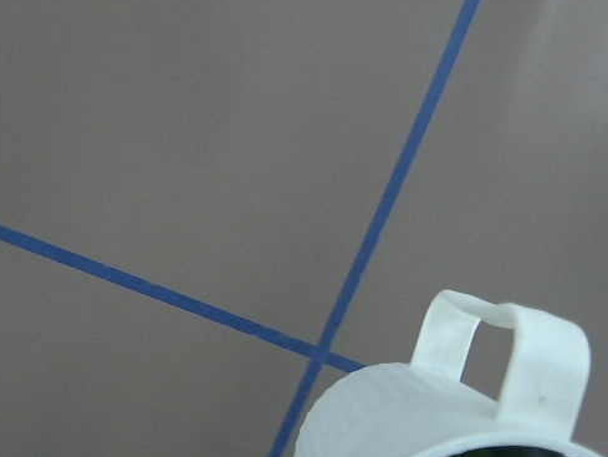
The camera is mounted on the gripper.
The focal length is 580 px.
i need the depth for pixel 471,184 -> 44.9 centimetres.
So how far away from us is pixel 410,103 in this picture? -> 43.7 centimetres.
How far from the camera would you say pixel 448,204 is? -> 44.8 centimetres.
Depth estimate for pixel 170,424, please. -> 42.8 centimetres.
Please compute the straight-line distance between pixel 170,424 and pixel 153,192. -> 17.4 centimetres.
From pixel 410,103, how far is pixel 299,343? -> 19.7 centimetres.
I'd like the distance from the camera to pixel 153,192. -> 41.2 centimetres.
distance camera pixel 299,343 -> 43.8 centimetres.
